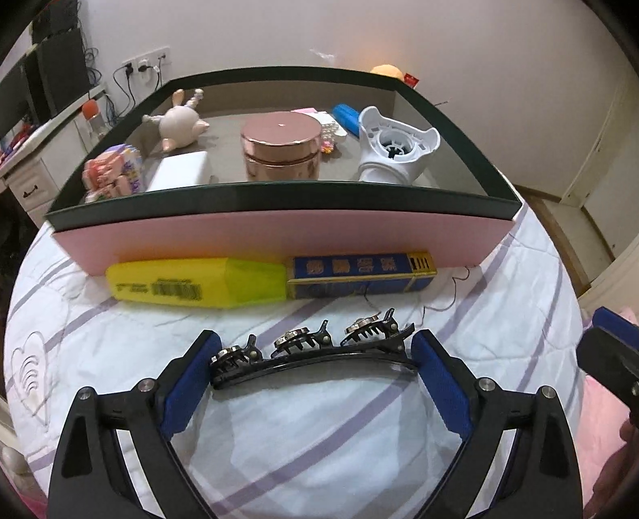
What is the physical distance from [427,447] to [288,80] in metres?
0.345

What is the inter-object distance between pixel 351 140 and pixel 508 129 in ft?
5.504

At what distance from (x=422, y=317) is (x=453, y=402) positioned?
0.064 m

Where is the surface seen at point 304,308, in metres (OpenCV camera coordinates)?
(-0.007, 0.025, 0.126)

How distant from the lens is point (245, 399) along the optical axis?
3.79 inches

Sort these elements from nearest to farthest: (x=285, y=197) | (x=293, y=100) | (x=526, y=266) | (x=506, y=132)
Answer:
(x=285, y=197), (x=526, y=266), (x=293, y=100), (x=506, y=132)

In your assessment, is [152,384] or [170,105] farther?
[170,105]

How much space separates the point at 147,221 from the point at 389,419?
5.65 inches

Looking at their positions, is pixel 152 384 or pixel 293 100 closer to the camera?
pixel 152 384

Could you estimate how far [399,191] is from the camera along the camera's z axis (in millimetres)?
97

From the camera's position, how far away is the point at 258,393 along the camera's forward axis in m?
0.099

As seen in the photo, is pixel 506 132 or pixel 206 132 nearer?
pixel 206 132

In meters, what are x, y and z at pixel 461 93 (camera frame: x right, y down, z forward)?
(0.759, -0.883, 0.947)

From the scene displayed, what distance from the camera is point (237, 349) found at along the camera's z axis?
97mm

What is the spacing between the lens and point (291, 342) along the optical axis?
0.330 feet

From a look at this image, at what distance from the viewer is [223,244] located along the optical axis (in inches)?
4.39

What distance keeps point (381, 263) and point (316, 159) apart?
0.224 feet

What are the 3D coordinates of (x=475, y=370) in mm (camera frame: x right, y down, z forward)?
(87, 61, 109)

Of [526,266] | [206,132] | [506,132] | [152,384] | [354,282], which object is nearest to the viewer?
[152,384]

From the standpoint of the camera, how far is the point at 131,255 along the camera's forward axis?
10.8 centimetres

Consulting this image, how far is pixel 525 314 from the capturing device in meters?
0.131

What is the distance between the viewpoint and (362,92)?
9.93 inches

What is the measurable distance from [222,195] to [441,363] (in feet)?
0.350
